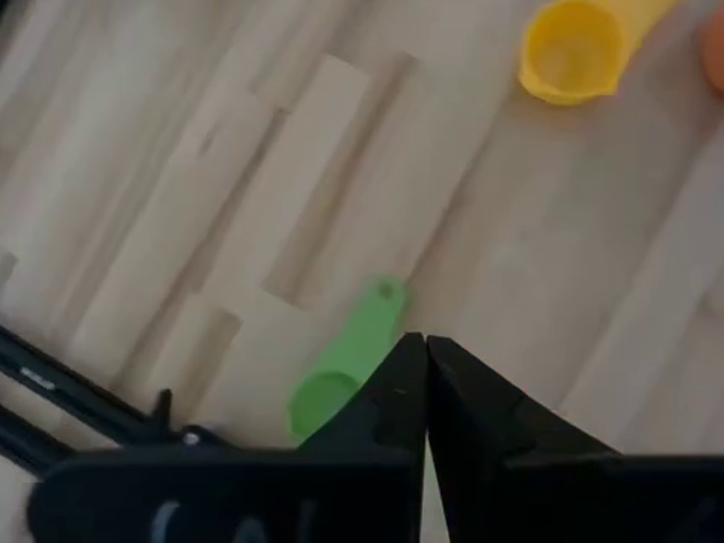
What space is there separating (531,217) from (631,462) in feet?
1.074

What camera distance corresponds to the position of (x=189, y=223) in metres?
0.378

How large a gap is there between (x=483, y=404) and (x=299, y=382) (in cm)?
30.5

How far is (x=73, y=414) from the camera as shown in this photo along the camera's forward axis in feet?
1.227

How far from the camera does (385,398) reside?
0.239 ft

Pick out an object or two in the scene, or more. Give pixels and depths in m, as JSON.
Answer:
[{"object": "green cup", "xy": [346, 370], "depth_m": 0.329}]

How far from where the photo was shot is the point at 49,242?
0.395 metres

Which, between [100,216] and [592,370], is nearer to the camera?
[592,370]

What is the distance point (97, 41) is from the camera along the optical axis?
0.392 m

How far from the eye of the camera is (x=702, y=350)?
323 millimetres

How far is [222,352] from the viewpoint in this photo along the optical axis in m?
0.373

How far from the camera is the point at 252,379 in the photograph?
36.9 centimetres

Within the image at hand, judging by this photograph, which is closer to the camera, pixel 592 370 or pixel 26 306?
pixel 592 370

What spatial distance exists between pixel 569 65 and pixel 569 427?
0.340 m

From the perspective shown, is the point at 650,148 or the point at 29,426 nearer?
the point at 650,148

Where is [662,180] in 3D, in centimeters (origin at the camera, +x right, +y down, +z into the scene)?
(21.0, -6.4, 32.9)

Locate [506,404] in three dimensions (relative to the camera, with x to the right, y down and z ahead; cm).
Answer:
(2.1, 2.0, 7.1)

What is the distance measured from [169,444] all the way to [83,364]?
9.5cm
